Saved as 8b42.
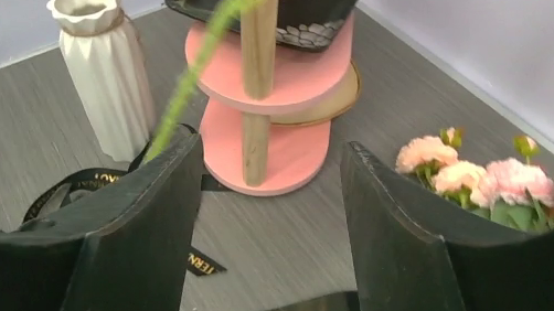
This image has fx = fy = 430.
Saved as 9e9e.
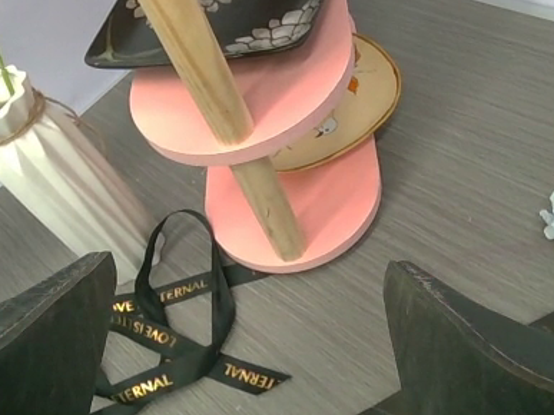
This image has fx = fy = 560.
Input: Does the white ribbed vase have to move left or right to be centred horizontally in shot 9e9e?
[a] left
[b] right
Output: [b] right
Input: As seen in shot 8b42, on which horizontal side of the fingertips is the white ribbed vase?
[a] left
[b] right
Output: [a] left
